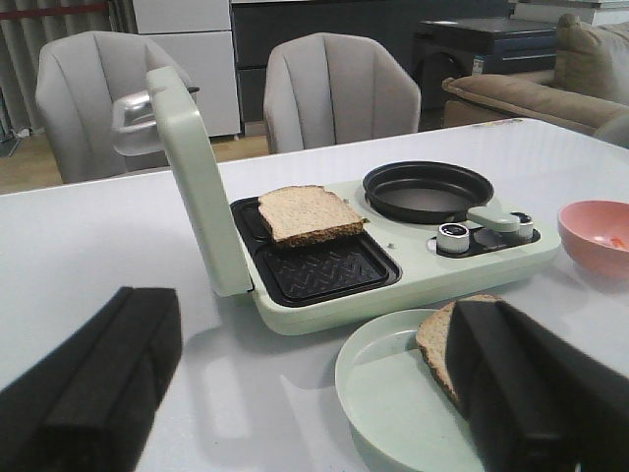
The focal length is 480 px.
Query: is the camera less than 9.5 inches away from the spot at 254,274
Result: no
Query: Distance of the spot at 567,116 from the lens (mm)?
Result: 1480 millimeters, roughly.
